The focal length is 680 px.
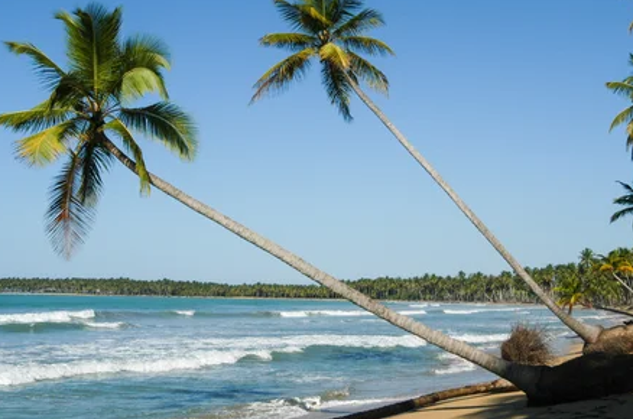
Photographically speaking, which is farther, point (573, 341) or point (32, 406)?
point (573, 341)

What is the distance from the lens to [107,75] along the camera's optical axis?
11.5 m

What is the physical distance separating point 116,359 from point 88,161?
16780 mm

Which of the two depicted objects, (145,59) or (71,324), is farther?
(71,324)

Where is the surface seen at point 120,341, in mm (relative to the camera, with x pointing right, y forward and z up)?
(-10106, 36310, -6834)

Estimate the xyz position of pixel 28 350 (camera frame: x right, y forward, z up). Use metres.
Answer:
(-12.44, 30.58, -6.08)

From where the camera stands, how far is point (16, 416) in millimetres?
15491

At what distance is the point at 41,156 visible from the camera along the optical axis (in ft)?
35.2

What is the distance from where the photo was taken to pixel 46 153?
35.5 feet

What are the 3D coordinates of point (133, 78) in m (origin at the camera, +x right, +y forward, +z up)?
(-3.01, 11.45, 2.16)

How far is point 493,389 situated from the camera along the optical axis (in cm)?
1456

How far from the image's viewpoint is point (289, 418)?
48.4 feet

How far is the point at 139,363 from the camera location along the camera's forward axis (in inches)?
981

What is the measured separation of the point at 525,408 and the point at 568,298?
51393 mm

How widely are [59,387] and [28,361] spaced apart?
22.7ft

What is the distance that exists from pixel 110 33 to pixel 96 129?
63.7 inches

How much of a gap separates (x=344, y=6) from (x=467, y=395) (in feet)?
34.9

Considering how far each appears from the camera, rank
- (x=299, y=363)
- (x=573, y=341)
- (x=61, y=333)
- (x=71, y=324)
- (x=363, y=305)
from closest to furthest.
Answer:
(x=363, y=305) → (x=299, y=363) → (x=573, y=341) → (x=61, y=333) → (x=71, y=324)

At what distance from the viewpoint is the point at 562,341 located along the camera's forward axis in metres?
33.6

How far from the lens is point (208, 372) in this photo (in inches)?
942

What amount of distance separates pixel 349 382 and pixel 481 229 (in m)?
6.42

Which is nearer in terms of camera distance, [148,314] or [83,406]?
[83,406]

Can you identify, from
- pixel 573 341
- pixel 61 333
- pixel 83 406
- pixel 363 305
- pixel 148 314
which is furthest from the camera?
pixel 148 314
